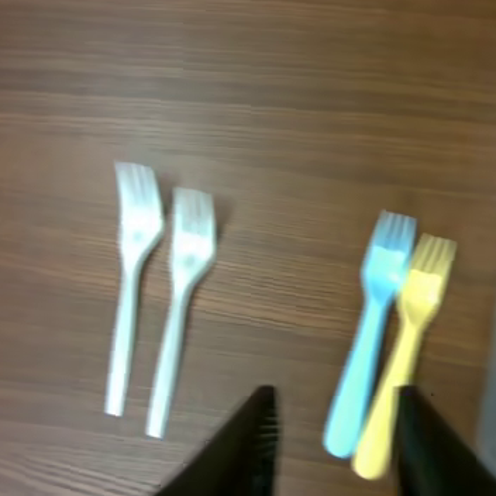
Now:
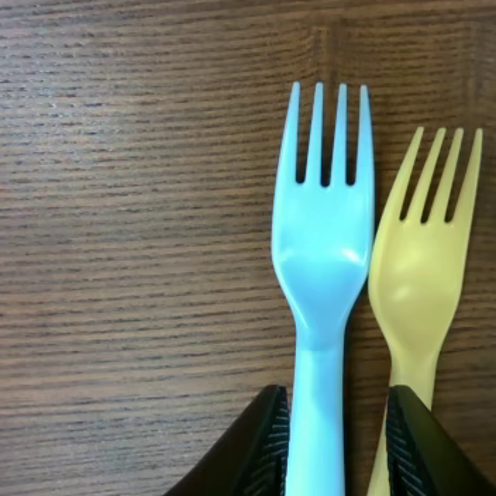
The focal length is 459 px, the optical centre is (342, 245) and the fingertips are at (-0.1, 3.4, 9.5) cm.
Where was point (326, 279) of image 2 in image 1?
[381, 286]
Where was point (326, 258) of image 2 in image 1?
[383, 278]
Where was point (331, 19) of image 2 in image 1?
[405, 191]
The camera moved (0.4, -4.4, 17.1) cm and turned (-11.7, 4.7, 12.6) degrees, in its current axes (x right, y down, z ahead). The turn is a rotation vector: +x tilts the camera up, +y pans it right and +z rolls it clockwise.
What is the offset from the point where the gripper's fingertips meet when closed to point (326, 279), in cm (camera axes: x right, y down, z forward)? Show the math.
In image 1: (381, 286)
Lens distortion: small
Corrected for the turn = (381, 286) rotated by (11.7, -4.7, -12.6) degrees = (341, 187)
Parallax in y = 187 − 279 = -92 px
Pixels from centre = 187 − 245 = -58 px
Depth = (focal length × move down − pixels from centre × move ahead) ÷ parallax = (459 × (-4.4) − (-58) × 17.1) ÷ (-92) = (-2019.6 − (-991.8)) ÷ (-92) = -1027.8 ÷ (-92) = 11.2 cm
Right of the camera = (x − centre x) × depth ÷ focal length = (326 − 342) × 11.2 ÷ 459 = -0.4 cm
Down from the camera = (y − centre y) × depth ÷ focal length = (279 − 245) × 11.2 ÷ 459 = 0.8 cm
Offset = (right, down, depth) − fingertips = (-0.4, 0.8, 11.2) − (-0.1, 3.4, 9.5) = (-0.3, -2.6, 1.7) cm
If I closed now, would that point be between the fingertips? no
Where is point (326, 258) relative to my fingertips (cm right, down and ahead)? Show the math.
In image 1: (383, 278)
Lens distortion: small
Corrected for the turn = (383, 278) rotated by (11.7, -4.7, -12.6) degrees = (341, 179)
Parallax in y = 179 − 258 = -79 px
Pixels from centre = 179 − 245 = -66 px
Depth = (focal length × move down − pixels from centre × move ahead) ÷ parallax = (459 × (-4.4) − (-66) × 17.1) ÷ (-79) = (-2019.6 − (-1128.6)) ÷ (-79) = -891 ÷ (-79) = 11.3 cm
Right of the camera = (x − centre x) × depth ÷ focal length = (326 − 342) × 11.3 ÷ 459 = -0.4 cm
Down from the camera = (y − centre y) × depth ÷ focal length = (258 − 245) × 11.3 ÷ 459 = 0.3 cm
Offset = (right, down, depth) − fingertips = (-0.4, 0.3, 11.3) − (-0.1, 3.4, 9.5) = (-0.3, -3.1, 1.8) cm
If I closed now, would that point be between the fingertips? no
